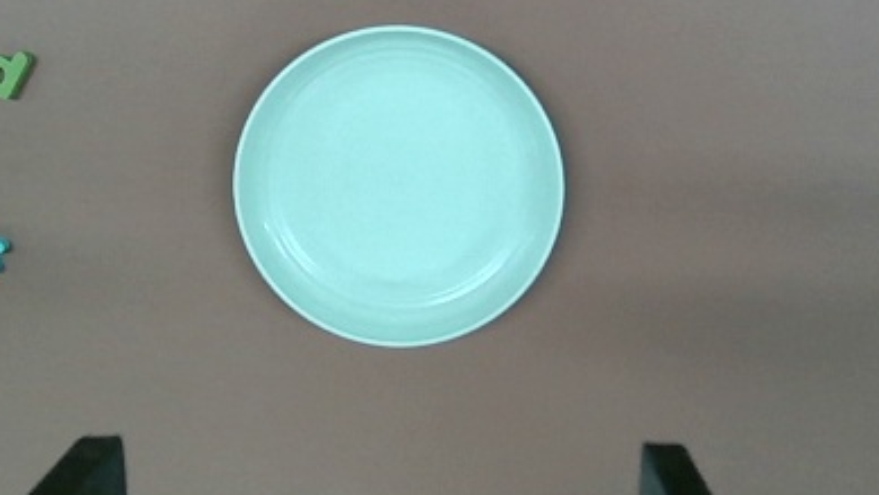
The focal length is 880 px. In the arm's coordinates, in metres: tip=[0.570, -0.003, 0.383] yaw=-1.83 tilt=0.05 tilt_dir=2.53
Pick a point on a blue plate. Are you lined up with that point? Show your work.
Blue plate: at (401, 163)
Going straight down, the gripper lands at: (435, 139)
Gap right in the picture ~ -0.022 m
Gap up in the picture ~ -0.015 m
Picture right, in the arm's axes = (cos(yaw), sin(yaw)) = (cos(-1.83), sin(-1.83)) = (-0.256, -0.967)
Picture up, in the arm's axes = (-sin(yaw), cos(yaw)) = (0.967, -0.256)
Move = gap right * picture right + gap up * picture up = -0.022 * (-0.256, -0.967) + (-0.015) * (0.967, -0.256) = (-0.009, 0.025) m
Goal = tip + move = (0.570, -0.003) + (-0.009, 0.025) = (0.561, 0.022) m
Length of the move = sqrt((-0.009)**2 + 0.025**2) = 0.027 m
Lined up (within 0.02 m)? 0.027 >= 0.02, so no
